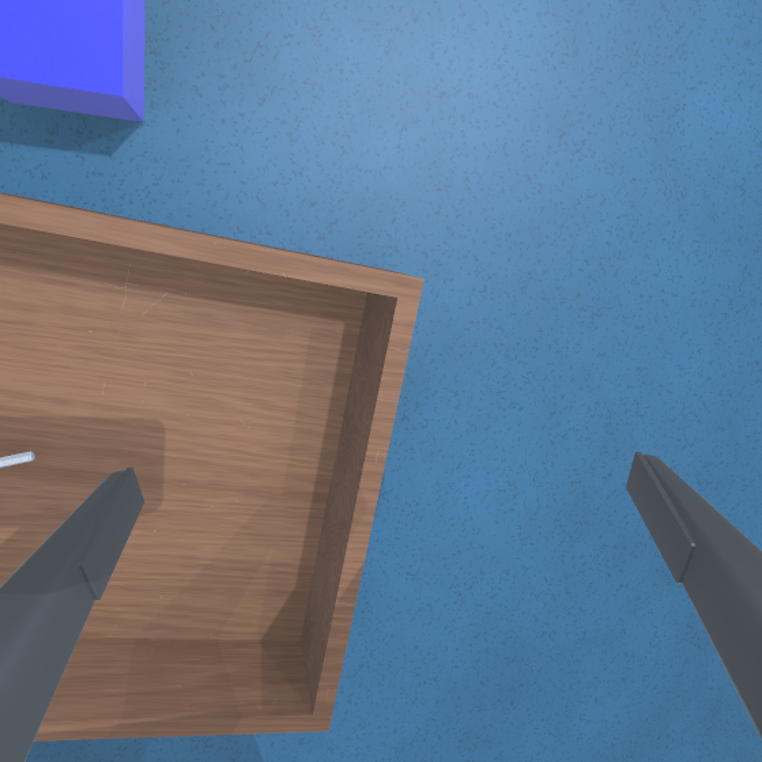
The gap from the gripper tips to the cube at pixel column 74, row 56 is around 12.2 centimetres.
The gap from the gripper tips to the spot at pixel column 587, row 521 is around 17.1 centimetres.
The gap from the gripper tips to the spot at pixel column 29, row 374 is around 13.2 centimetres.
